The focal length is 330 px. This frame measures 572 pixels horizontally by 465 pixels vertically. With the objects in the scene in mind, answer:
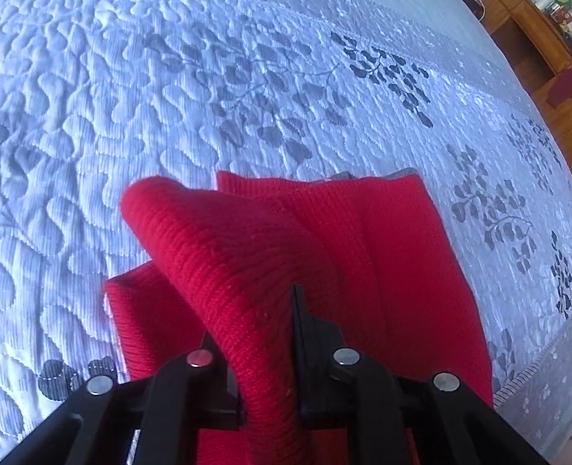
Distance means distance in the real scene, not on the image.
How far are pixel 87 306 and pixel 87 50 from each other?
0.649 feet

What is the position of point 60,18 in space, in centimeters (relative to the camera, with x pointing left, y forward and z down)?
(19.5, 18.7, -18.2)

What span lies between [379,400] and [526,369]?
0.379m

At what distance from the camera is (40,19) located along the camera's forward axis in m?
0.176

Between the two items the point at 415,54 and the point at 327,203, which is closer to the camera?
the point at 327,203

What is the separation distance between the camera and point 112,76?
0.662 feet

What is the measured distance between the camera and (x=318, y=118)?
11.79 inches

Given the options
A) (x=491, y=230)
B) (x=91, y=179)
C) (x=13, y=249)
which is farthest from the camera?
(x=491, y=230)

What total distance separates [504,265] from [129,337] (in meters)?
0.408

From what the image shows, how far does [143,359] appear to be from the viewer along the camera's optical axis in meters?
0.127

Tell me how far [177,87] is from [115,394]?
230mm

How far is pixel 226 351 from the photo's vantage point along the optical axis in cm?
8.3

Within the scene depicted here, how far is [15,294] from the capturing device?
0.403 feet

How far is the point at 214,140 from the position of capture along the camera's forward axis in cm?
22.5

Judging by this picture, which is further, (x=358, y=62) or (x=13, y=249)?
(x=358, y=62)

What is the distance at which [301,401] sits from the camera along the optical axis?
0.072 metres

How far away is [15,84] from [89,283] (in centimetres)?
15.9

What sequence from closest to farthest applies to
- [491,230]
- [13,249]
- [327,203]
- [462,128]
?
1. [13,249]
2. [327,203]
3. [491,230]
4. [462,128]

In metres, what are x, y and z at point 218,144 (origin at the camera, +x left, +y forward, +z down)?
(0.048, 0.225, -0.063)

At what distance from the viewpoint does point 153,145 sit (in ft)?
0.655

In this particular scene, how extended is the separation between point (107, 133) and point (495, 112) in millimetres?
652

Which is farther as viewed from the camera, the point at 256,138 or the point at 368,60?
the point at 368,60

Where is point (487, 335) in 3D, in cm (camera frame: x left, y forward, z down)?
(-21.1, 28.4, 11.1)
